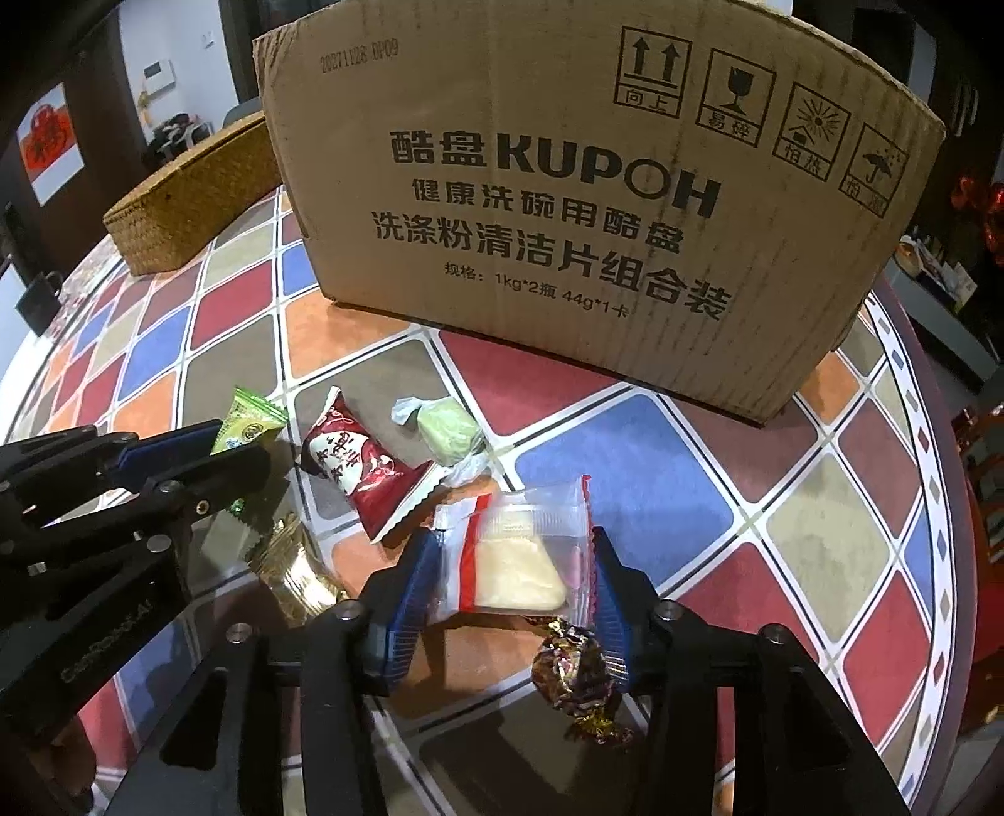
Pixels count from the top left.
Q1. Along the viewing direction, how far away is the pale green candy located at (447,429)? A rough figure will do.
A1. 139 mm

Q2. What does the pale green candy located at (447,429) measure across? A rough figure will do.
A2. 19 mm

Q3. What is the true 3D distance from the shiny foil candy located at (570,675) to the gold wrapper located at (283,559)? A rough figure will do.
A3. 102 mm

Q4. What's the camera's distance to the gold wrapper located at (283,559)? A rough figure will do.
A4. 116 mm

